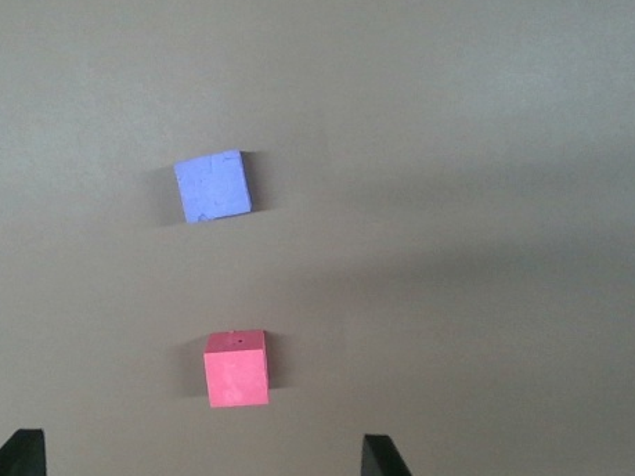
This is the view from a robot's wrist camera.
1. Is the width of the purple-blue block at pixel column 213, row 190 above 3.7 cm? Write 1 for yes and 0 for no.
1
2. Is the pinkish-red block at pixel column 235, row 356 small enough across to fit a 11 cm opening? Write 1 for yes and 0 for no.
1
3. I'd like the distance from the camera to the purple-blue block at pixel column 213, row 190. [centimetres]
50.4
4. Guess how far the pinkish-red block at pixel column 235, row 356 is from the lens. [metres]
0.537
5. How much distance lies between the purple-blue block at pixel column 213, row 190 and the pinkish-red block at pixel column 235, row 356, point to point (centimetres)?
16.6
